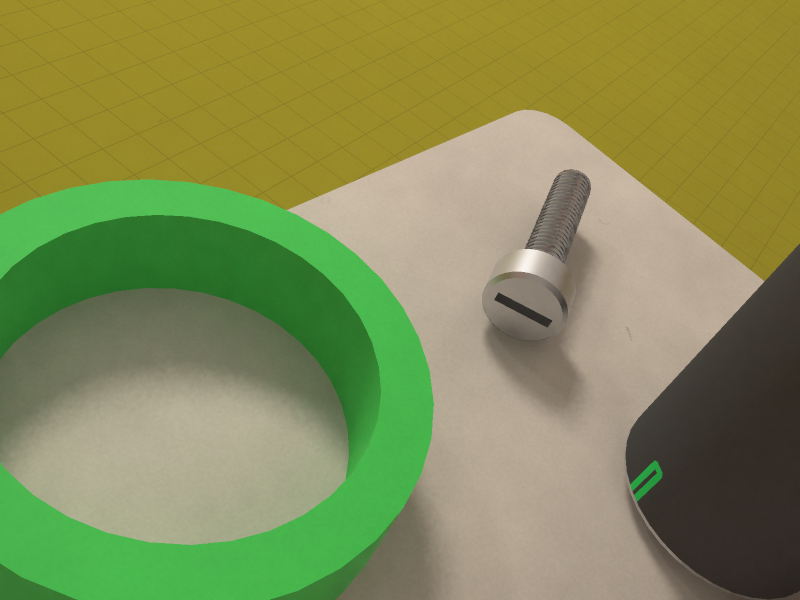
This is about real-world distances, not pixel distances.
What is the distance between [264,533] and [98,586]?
2.7 cm

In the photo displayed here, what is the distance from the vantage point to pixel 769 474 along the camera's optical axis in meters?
0.165

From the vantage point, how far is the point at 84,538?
0.432 feet

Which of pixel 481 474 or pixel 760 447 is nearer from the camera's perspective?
pixel 760 447

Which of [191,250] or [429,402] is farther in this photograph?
[191,250]

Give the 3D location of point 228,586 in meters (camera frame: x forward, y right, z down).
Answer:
(0.134, -0.027, 0.045)

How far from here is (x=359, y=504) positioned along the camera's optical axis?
5.93 inches

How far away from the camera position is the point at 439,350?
21.5 cm

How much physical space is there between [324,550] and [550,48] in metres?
0.259

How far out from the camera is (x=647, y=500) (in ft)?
0.632

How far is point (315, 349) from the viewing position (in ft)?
0.652

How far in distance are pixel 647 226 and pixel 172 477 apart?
18.1 cm

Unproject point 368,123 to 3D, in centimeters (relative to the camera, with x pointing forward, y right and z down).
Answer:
(27.0, -1.0, -5.7)

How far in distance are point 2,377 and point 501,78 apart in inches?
8.32

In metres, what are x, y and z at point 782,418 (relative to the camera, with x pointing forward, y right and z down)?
(0.159, 0.072, 0.022)

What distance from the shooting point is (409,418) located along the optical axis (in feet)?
0.547

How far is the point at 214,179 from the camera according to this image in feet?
0.756

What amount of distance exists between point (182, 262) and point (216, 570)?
82 millimetres

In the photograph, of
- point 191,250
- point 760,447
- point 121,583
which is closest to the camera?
point 121,583

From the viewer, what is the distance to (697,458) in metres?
0.178

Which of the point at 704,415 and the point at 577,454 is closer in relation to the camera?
the point at 704,415

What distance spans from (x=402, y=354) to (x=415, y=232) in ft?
0.235

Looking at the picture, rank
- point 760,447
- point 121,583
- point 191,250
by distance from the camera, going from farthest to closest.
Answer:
point 191,250, point 760,447, point 121,583
